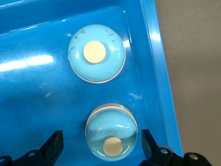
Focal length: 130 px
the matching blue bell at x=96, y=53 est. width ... 2.3 in
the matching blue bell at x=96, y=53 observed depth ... 4.8 in
